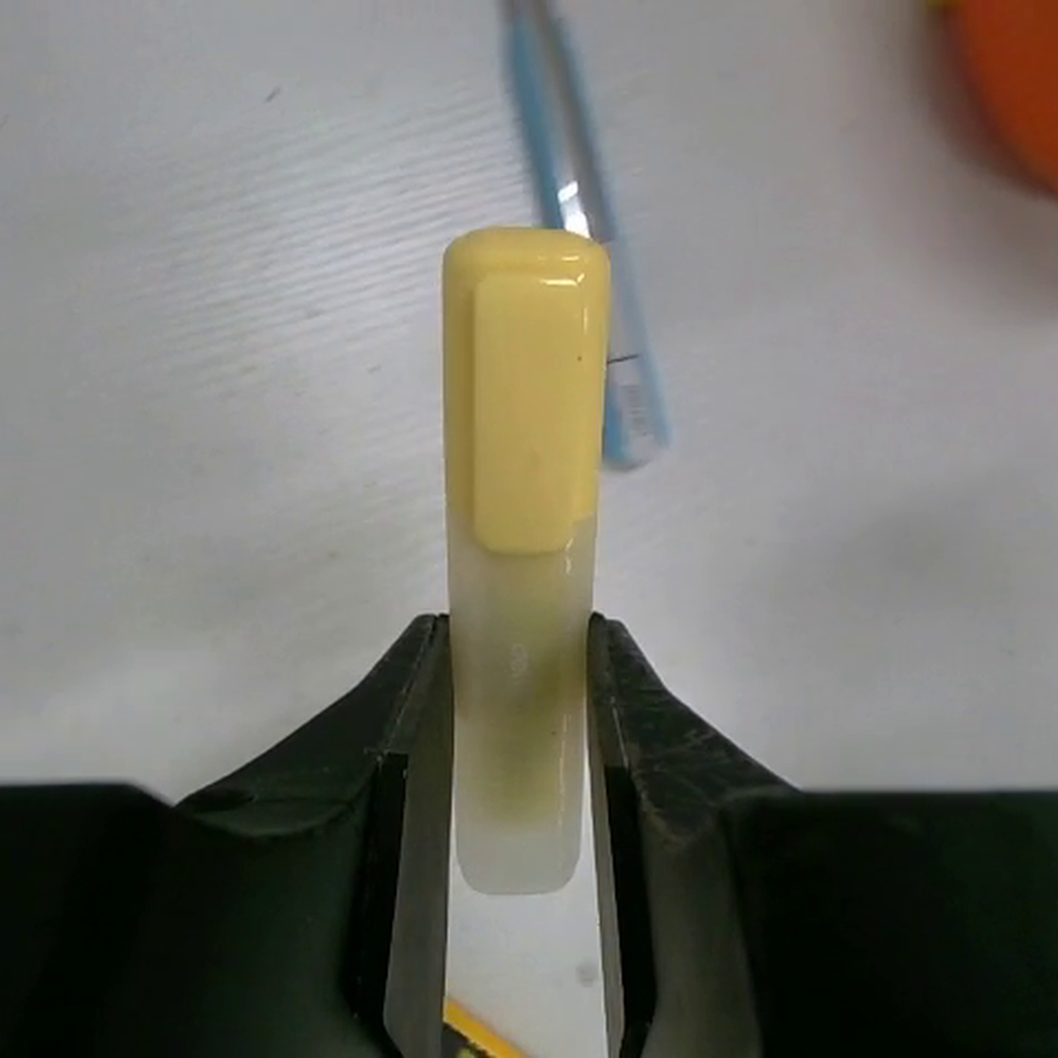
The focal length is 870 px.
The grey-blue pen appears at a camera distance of 24 cm.
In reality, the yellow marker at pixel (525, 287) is 2 cm wide.
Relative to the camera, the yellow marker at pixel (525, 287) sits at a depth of 11 cm.
